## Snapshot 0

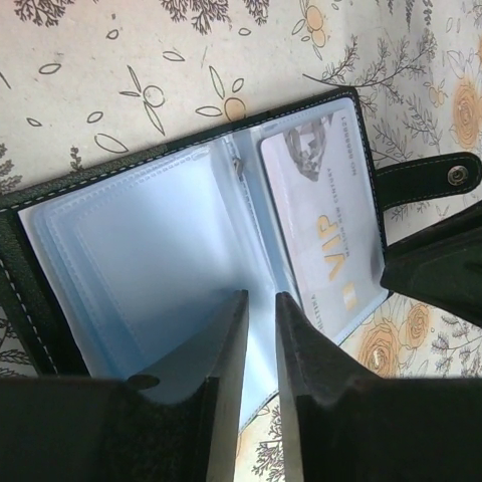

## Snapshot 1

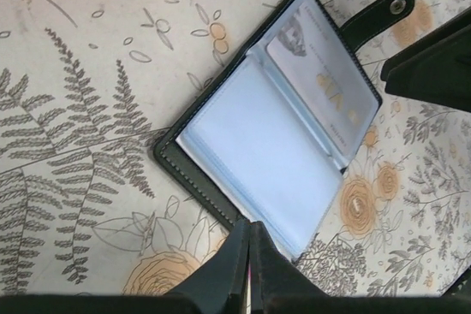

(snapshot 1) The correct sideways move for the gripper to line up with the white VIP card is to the right.
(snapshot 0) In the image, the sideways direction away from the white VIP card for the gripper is left.
